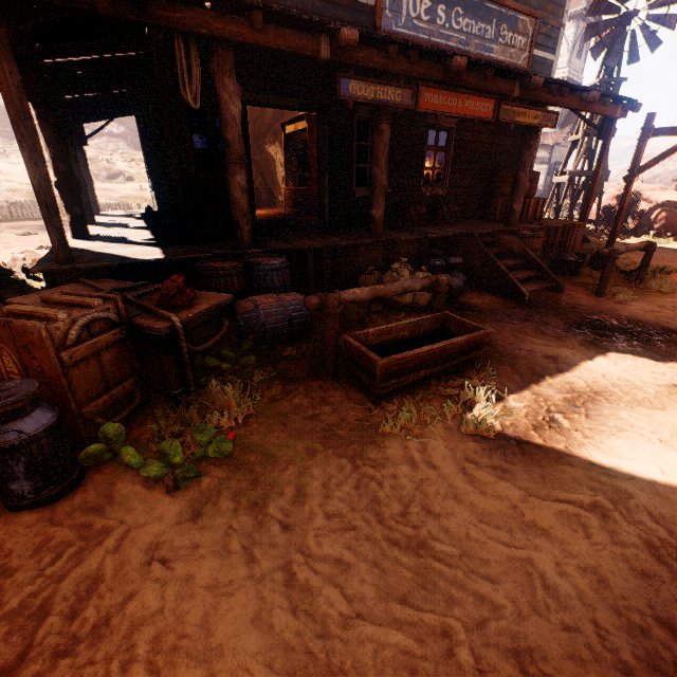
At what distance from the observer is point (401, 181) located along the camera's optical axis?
814 cm

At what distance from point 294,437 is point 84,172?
10891 mm

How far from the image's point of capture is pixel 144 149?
34.6 ft

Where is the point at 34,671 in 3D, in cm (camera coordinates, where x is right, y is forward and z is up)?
(-131, 146, -144)

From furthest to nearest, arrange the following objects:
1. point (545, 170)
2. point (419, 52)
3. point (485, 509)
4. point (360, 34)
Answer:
point (545, 170) → point (419, 52) → point (360, 34) → point (485, 509)

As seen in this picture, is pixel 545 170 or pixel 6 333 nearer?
pixel 6 333

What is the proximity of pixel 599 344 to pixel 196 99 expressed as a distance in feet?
19.7

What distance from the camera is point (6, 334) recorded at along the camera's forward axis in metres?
2.32

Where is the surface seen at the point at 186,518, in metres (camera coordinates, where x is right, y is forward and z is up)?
(-0.96, 2.15, -1.15)

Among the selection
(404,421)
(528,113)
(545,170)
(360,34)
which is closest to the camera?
(404,421)

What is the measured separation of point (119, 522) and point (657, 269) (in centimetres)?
1055

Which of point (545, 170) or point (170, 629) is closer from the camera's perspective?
point (170, 629)

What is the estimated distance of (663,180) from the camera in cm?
5272

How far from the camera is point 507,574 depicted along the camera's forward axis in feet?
6.09

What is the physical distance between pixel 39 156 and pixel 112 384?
293 cm

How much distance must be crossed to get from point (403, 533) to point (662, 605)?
1.31 metres

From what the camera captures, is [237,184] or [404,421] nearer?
[404,421]

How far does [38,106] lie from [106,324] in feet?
16.0

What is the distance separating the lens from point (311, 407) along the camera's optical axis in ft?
10.5

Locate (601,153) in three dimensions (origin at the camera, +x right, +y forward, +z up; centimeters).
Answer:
(684, 880, 480)

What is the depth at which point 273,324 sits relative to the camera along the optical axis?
13.4 feet

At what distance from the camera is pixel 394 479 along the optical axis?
2430 mm

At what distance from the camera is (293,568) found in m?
1.87
